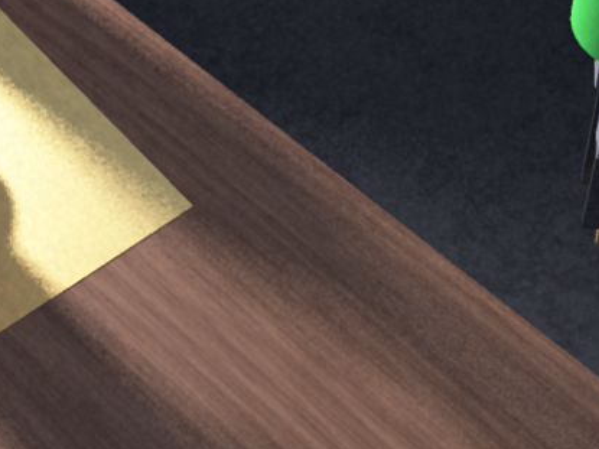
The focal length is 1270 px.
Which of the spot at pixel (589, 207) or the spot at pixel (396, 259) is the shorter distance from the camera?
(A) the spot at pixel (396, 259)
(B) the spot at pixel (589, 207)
(B)

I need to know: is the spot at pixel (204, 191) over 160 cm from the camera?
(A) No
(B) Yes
(A)

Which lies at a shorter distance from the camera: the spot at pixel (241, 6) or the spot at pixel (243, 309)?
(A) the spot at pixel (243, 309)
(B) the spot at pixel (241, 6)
(A)

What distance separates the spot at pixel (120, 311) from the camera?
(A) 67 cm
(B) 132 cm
(A)

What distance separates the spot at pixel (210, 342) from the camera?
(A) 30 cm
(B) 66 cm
(B)

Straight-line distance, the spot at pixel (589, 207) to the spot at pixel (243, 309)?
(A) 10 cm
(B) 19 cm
(B)

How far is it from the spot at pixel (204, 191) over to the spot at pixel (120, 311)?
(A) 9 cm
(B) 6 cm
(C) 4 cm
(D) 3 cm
(A)

